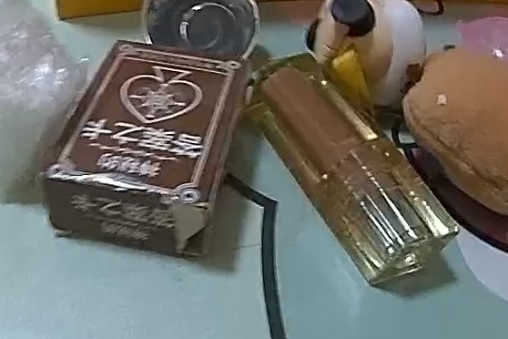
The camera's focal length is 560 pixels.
<question>Which horizontal direction does the brown patterned box @ x=137, y=162 take toward the plush doll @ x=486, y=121 in this image, right or left? Return JSON.</question>
<answer>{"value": "right"}</answer>
<question>Is the brown patterned box @ x=137, y=162 under 3 centimeters wide? Return JSON.</question>
<answer>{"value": false}</answer>
